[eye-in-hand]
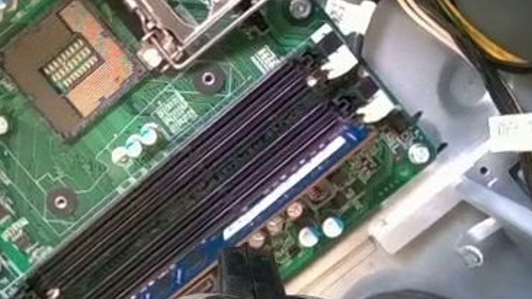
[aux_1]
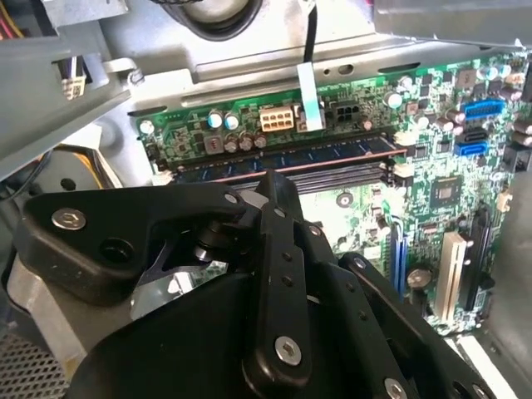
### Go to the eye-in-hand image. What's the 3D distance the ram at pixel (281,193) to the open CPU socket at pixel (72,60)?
9.2 centimetres.

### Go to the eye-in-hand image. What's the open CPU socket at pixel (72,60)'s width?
4.0 centimetres.

